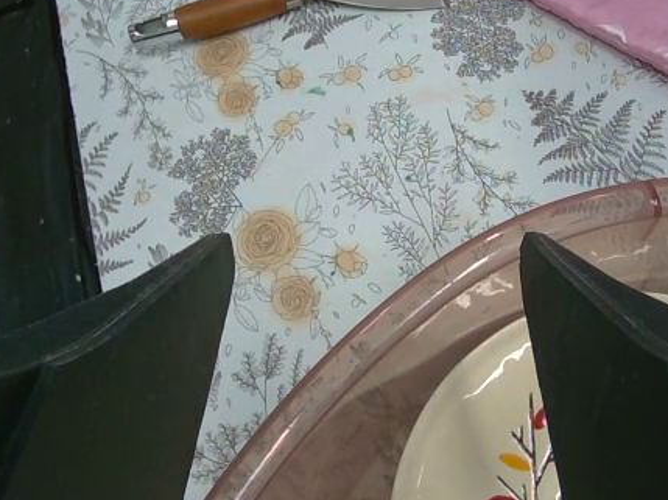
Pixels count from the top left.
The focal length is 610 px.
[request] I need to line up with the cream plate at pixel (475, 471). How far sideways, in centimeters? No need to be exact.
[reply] right by 4 cm
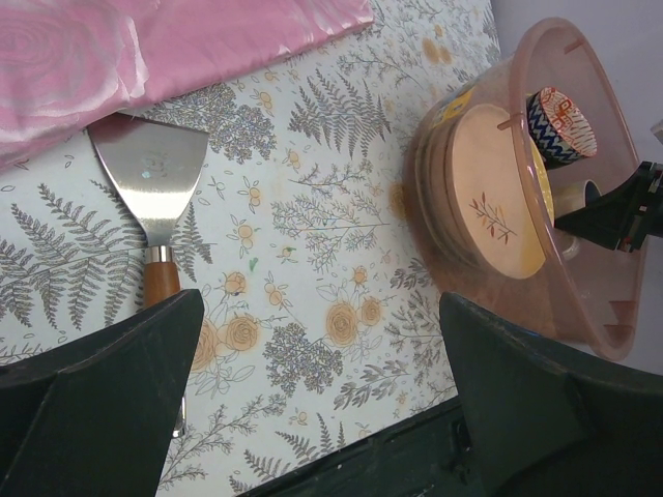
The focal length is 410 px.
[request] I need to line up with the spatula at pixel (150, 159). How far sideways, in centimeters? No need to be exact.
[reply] left by 12 cm
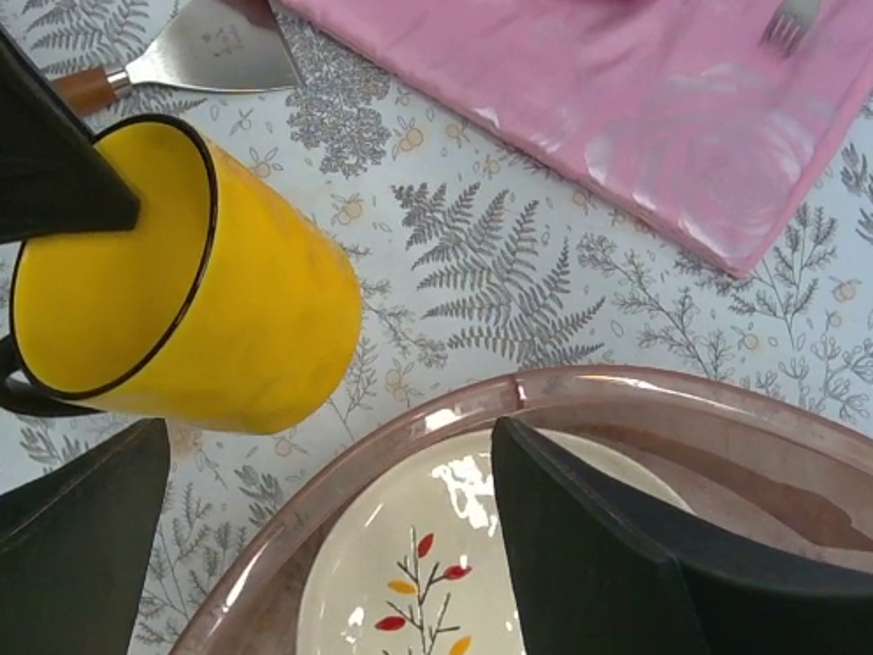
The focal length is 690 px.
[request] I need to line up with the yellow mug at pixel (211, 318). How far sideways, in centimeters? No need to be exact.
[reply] left by 3 cm
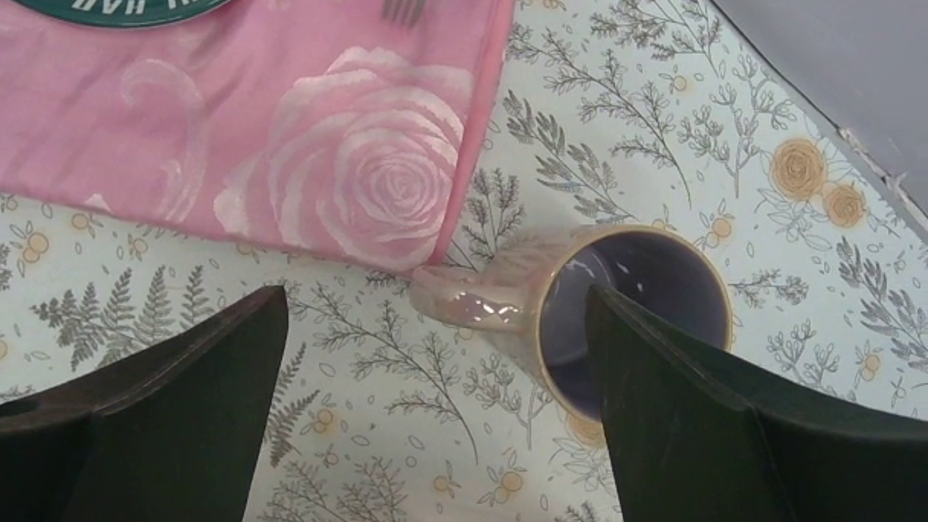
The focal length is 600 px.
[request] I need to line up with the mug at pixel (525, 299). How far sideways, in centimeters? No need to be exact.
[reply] right by 4 cm
